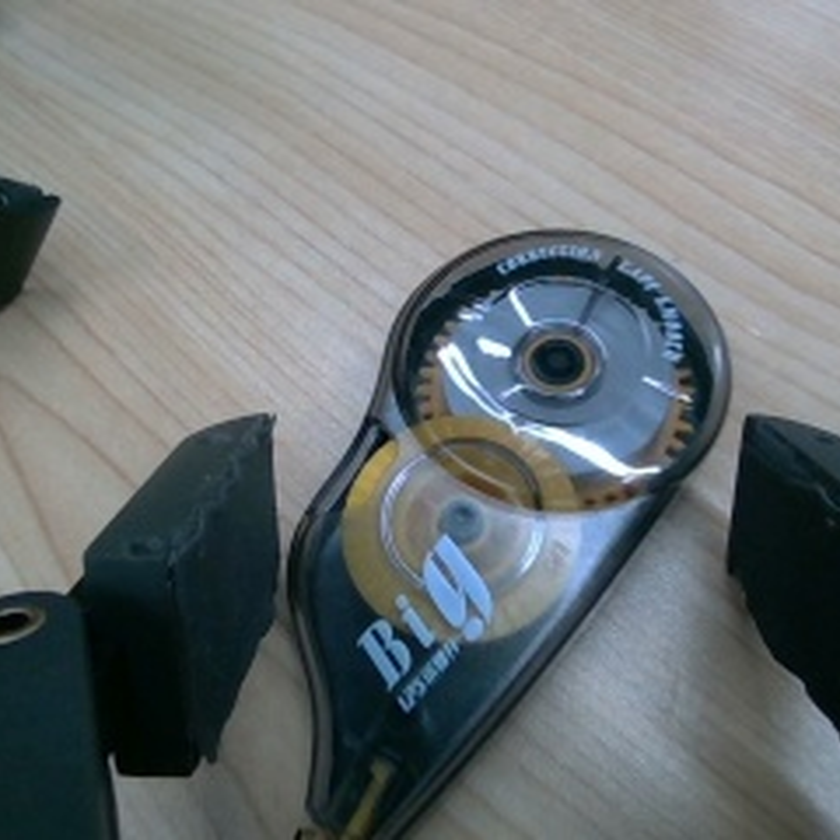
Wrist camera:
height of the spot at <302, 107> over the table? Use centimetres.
0.0 cm
